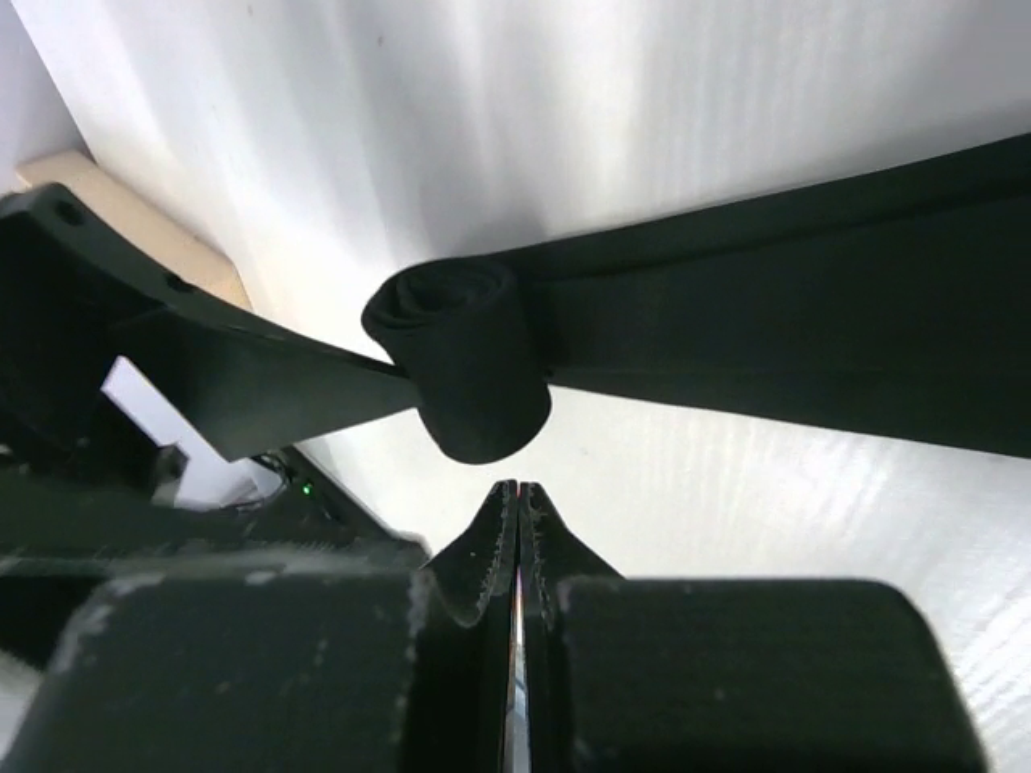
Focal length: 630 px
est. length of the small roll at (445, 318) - 6.9 cm
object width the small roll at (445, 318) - 3.9 cm
